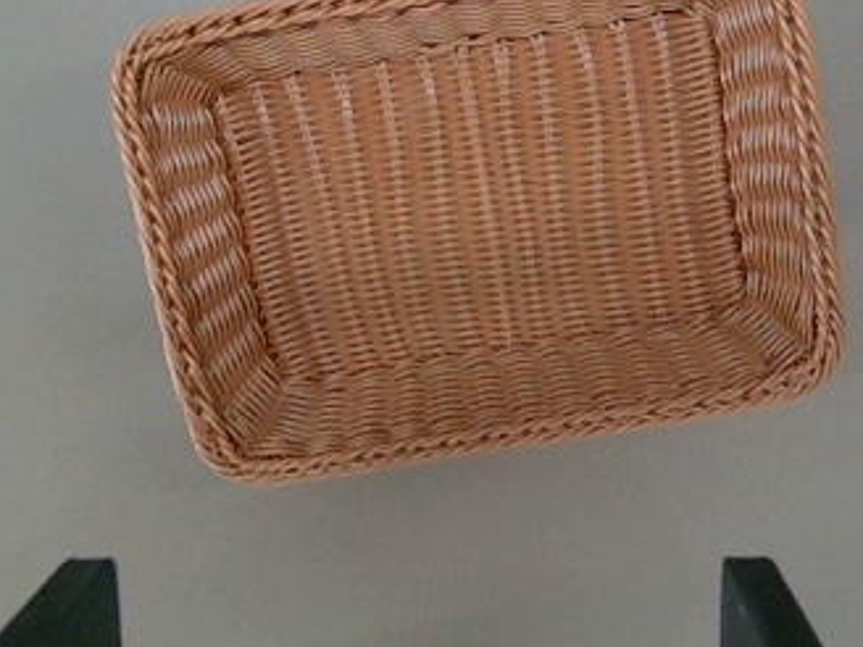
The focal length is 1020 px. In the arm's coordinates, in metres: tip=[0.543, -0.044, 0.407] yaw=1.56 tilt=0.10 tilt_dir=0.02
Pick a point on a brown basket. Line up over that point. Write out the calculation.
Brown basket: pixel (498, 203)
Where the gripper would land: (465, 171)
Gap right in the picture ≈ 0.018 m
Gap up in the picture ≈ -0.018 m
Picture right, in the arm's axes = (cos(yaw), sin(yaw)) = (cos(1.56), sin(1.56)) = (0.011, 1.000)
Picture up, in the arm's axes = (-sin(yaw), cos(yaw)) = (-1.000, 0.011)
Move = gap right * picture right + gap up * picture up = 0.018 * (0.011, 1.000) + (-0.018) * (-1.000, 0.011) = (0.018, 0.018) m
Goal = tip + move = (0.543, -0.044) + (0.018, 0.018) = (0.561, -0.026) m
Distance to move = sqrt(0.018^2 + 0.018^2) = 0.025 m
Already lined up (within 0.02 m)? 0.025 >= 0.02, so no
